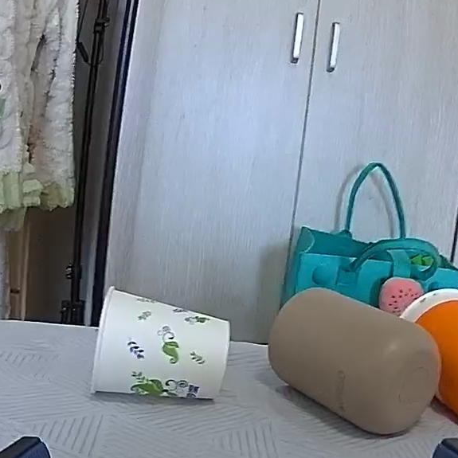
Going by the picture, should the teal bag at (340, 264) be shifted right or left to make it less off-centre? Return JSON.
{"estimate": "left"}

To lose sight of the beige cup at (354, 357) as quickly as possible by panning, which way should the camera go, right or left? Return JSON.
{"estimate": "left"}

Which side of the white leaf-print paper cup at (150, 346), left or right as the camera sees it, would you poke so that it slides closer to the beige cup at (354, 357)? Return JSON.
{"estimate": "left"}

